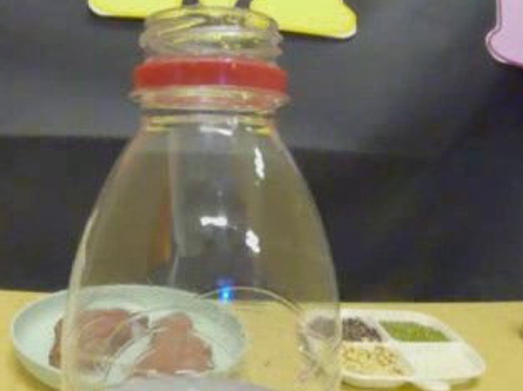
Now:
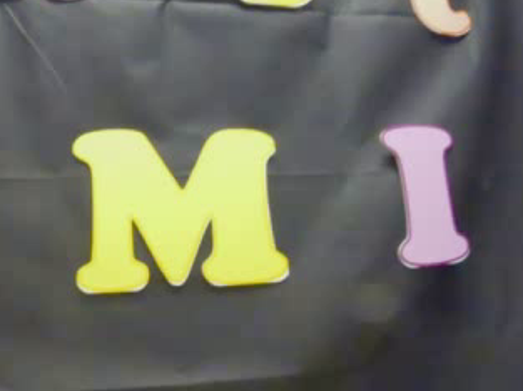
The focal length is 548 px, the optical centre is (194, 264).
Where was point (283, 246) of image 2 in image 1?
[351, 1]
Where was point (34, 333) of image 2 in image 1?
[22, 61]
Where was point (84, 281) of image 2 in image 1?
[97, 1]
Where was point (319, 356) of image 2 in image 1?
[383, 144]
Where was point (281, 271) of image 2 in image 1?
[347, 27]
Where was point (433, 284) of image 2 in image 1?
[517, 94]
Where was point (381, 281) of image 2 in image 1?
[463, 69]
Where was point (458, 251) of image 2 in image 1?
out of view
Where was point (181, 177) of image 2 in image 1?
out of view
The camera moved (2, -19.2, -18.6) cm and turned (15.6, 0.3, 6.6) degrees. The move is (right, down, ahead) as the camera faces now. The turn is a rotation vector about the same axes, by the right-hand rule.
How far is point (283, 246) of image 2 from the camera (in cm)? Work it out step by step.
Same point in image 1: (351, 1)
Lens distortion: too large to triangulate
Depth by eye ≈ 88.1 cm
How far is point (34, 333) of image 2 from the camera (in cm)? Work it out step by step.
Same point in image 1: (22, 61)
Lens distortion: too large to triangulate
Depth by eye ≈ 79.9 cm
